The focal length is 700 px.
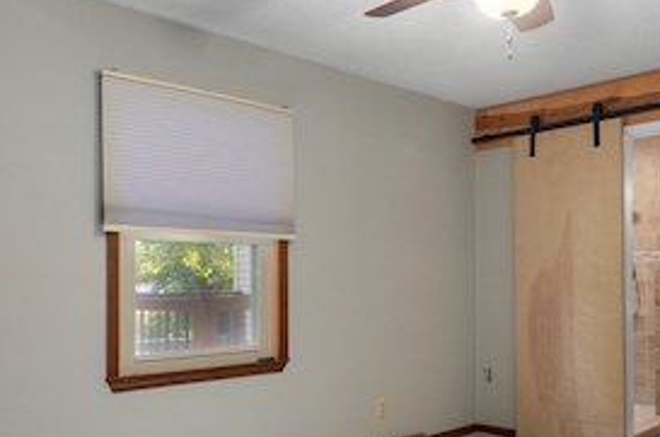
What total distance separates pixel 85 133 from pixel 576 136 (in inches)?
128

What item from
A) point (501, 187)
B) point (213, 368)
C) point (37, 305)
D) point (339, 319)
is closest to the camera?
point (37, 305)

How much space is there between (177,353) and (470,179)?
283 cm

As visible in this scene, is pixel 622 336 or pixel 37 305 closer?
pixel 37 305

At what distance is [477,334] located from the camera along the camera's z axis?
212 inches

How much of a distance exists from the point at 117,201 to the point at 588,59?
9.44 ft

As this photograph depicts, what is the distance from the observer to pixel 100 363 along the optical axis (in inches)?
130

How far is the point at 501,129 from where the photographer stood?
534 cm

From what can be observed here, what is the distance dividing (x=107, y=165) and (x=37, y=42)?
0.61 m

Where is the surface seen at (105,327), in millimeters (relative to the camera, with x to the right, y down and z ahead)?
(-1067, 527, 3334)

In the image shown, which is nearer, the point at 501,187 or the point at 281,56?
the point at 281,56

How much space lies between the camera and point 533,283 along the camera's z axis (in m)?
5.03

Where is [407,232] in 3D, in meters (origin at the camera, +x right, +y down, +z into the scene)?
(0.55, 0.11, 4.90)

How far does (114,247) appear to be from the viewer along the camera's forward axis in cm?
339

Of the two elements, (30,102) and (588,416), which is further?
(588,416)

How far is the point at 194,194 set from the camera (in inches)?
146

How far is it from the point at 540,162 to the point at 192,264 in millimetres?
2677

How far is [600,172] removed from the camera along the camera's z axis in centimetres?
473

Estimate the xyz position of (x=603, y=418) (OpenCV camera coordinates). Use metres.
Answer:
(1.84, 1.36, 4.58)

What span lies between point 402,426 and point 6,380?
8.76 feet

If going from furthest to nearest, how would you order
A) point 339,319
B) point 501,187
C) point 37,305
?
point 501,187
point 339,319
point 37,305

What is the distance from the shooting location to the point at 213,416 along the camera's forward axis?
12.1 ft

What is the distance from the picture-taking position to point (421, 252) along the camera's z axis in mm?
4996
